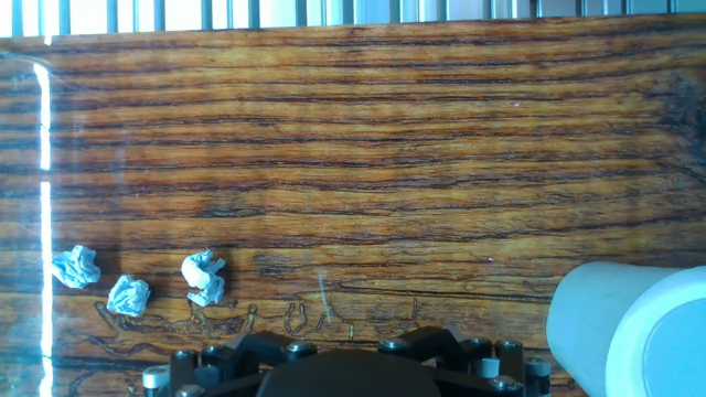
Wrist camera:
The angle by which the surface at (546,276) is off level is 0 degrees.
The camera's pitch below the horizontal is 89 degrees.
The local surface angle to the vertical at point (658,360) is 72 degrees.
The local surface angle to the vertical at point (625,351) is 50 degrees.
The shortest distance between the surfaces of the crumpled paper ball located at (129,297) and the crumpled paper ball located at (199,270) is 29 mm.
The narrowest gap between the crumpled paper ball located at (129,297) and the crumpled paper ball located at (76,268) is 15 mm.
